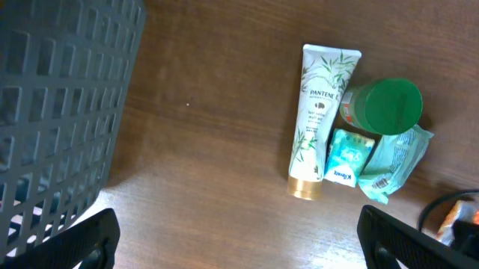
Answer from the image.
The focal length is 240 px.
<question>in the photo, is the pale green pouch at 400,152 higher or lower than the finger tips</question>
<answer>higher</answer>
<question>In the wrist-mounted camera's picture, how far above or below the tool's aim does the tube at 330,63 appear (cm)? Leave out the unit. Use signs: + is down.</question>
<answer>-1.6</answer>
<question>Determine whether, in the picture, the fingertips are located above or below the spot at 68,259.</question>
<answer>above</answer>
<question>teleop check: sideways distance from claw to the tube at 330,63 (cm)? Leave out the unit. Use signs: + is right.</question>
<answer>12.1</answer>
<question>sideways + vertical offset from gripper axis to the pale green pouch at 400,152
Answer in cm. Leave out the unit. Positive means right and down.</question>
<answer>21.8, 9.4</answer>
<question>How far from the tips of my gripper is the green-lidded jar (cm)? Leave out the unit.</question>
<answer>25.0</answer>
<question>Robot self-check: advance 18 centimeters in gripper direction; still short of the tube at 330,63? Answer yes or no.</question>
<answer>yes</answer>
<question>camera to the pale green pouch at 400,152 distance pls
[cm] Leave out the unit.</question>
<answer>32.9</answer>
